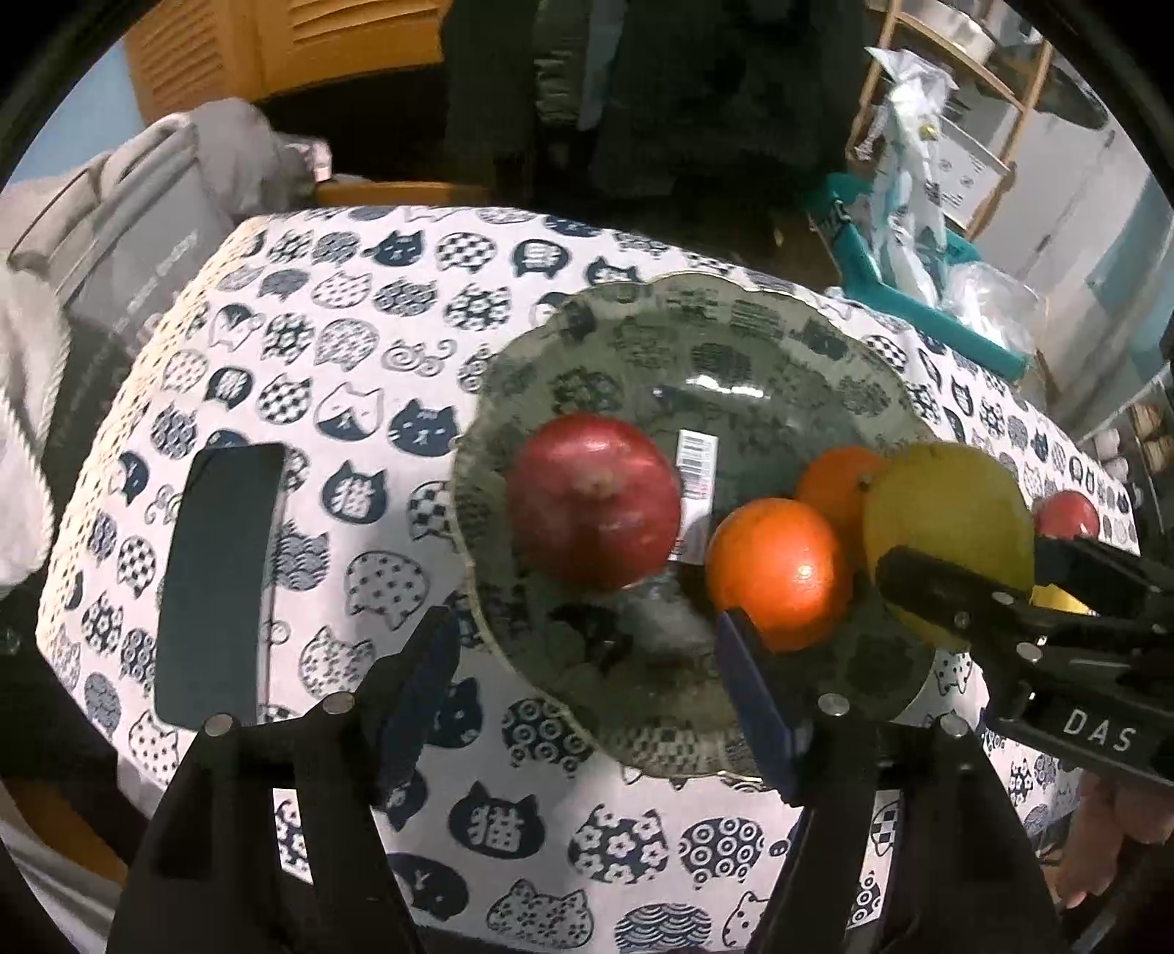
<question>How wide should I open the fingers to get around the dark red apple at (593, 494)? Roughly is fine.</question>
<answer>About 7 cm, judging by the image.</answer>
<question>I want the one farther from the camera, the green plate or the dark phone.</question>
<answer>It's the green plate.</answer>
<question>How far is the dark red apple at (593, 494) from where the picture was taken? Roughly is fine.</question>
<answer>Its depth is about 16 cm.</answer>
